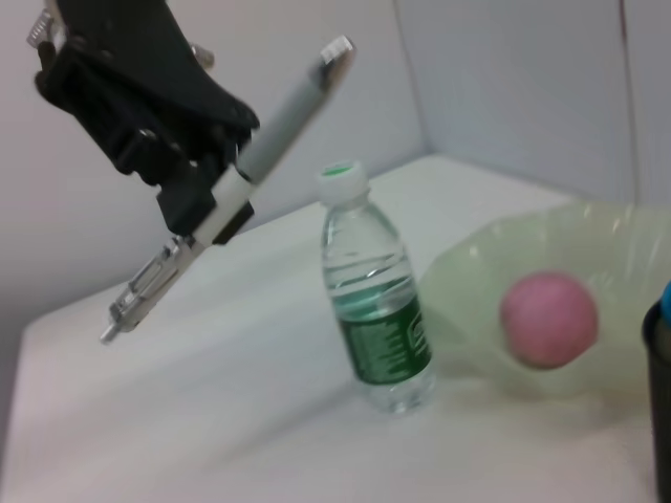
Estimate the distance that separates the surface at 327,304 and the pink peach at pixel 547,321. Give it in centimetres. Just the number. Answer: 25.1
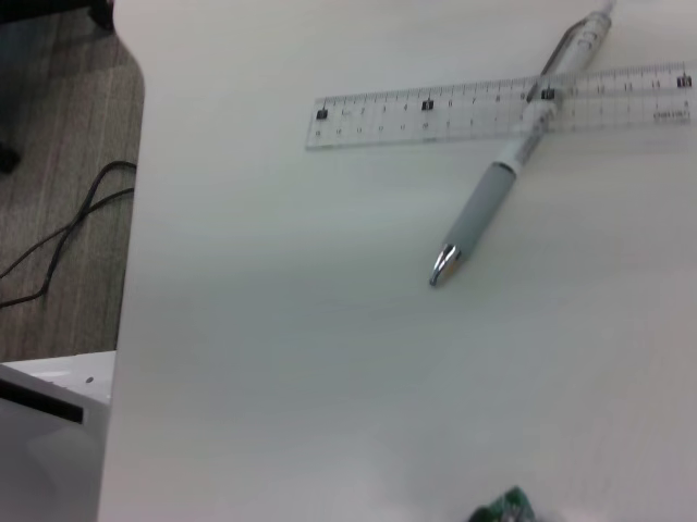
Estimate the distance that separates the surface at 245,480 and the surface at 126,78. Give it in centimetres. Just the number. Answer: 128.9
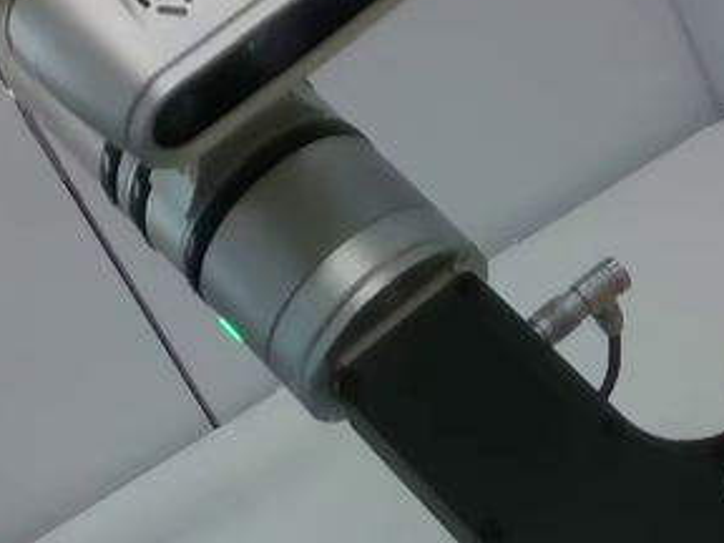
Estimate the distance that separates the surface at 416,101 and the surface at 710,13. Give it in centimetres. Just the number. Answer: 18.4
